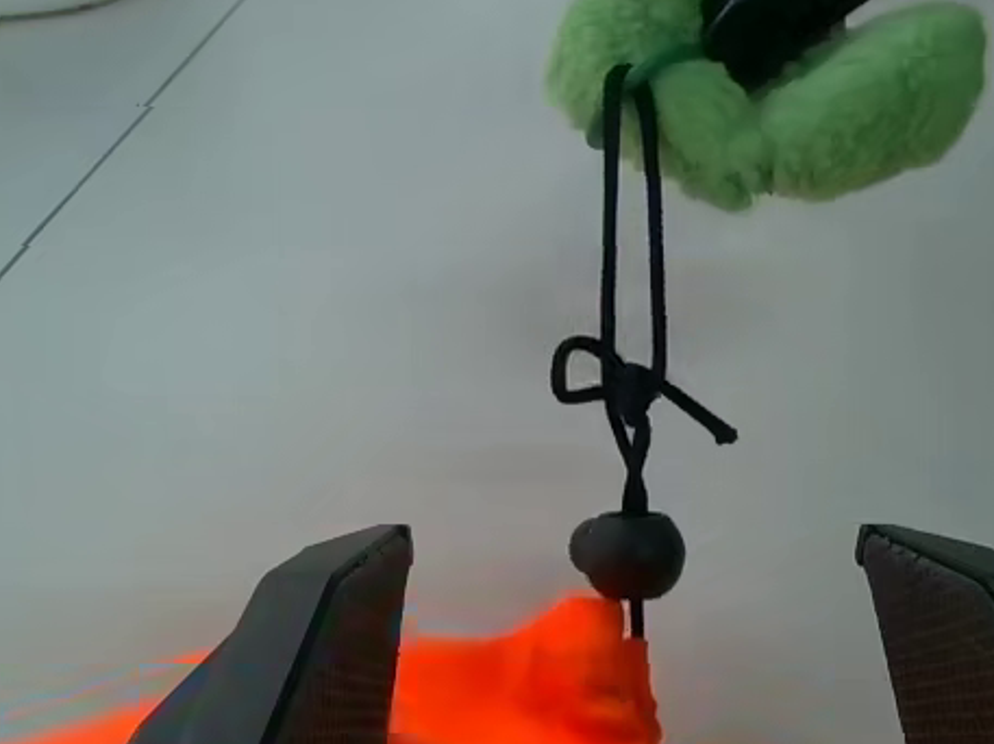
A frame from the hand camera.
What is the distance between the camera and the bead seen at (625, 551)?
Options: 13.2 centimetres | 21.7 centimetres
13.2 centimetres
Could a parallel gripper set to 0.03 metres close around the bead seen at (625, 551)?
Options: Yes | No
Yes
